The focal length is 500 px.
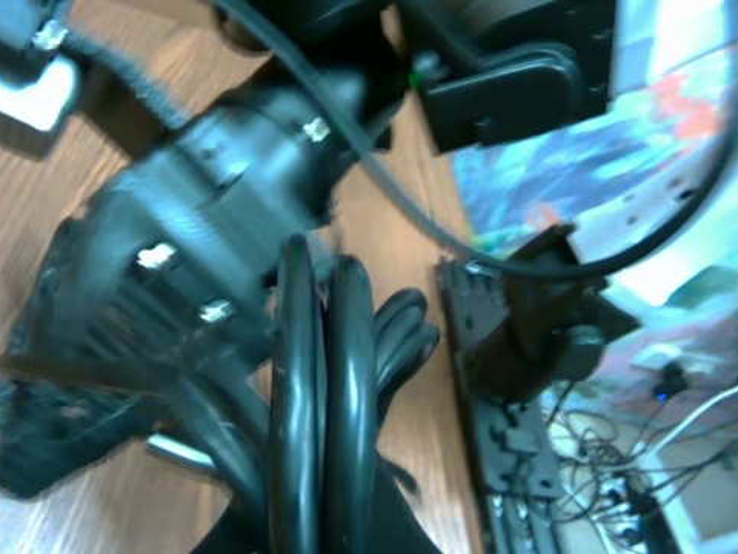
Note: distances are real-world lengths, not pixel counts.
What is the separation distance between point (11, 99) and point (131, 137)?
3.3 cm

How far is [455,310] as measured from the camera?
1.587ft

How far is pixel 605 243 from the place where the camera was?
327 millimetres

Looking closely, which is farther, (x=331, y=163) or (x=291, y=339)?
(x=331, y=163)

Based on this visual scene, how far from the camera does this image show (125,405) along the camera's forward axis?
0.407 feet

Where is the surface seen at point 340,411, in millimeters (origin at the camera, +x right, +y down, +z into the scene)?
(-4, 18, 66)

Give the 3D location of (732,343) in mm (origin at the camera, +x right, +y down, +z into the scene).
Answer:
(896, 166, 1294)

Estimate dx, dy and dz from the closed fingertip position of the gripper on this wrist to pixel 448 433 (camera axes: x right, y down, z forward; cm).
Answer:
(7.3, 9.5, 32.4)

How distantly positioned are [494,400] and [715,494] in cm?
135.3

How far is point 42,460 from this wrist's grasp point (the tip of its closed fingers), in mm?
78

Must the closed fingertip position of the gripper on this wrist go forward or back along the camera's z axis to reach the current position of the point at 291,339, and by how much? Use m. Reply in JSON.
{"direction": "back", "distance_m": 0.024}

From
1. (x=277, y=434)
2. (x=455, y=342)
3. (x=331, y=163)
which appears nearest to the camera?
(x=277, y=434)

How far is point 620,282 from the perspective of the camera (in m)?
0.318

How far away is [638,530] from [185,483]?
139.8cm

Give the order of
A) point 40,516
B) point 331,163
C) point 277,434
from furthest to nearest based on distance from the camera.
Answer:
1. point 40,516
2. point 331,163
3. point 277,434

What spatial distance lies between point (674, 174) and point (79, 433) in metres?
0.332

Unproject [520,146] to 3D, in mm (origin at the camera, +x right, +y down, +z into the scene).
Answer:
(273, -236, 928)

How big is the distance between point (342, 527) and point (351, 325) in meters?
0.027

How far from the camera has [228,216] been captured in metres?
0.134

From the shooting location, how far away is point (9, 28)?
0.123m

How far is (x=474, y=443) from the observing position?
40.3 cm

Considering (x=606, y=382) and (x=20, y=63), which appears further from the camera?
(x=606, y=382)

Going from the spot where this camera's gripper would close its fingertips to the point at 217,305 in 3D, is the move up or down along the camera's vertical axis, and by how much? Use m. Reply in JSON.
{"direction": "up", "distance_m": 0.026}

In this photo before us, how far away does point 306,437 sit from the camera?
2.51 inches

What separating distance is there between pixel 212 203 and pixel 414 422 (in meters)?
0.324

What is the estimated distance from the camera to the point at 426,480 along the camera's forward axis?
0.384m

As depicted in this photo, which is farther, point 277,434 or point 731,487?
point 731,487
